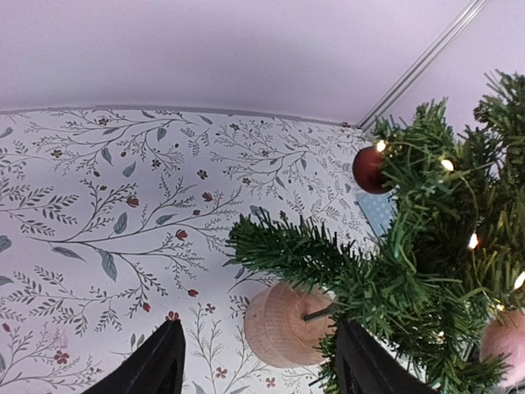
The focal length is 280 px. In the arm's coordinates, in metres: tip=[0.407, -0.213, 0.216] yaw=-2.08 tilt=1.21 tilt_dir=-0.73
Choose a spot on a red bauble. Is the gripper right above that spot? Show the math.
Red bauble: at (369, 176)
Spot straight below the gripper: (158, 363)
Offset right in the picture ≈ 0.122 m
Offset up in the picture ≈ 0.147 m
Picture right, in the arm's axes = (cos(yaw), sin(yaw)) = (cos(-2.08), sin(-2.08)) = (-0.487, -0.873)
Picture up, in the arm's axes = (-sin(yaw), cos(yaw)) = (0.873, -0.487)
Move = offset right × picture right + offset up × picture up = 0.122 × (-0.487, -0.873) + 0.147 × (0.873, -0.487) = (0.069, -0.178) m
Target = tip + move = (0.407, -0.213) + (0.069, -0.178) = (0.476, -0.391) m
Distance to move = √(0.069² + (-0.178)²) = 0.191 m
Lined up (within 0.02 m)? 0.191 ≥ 0.02, so no
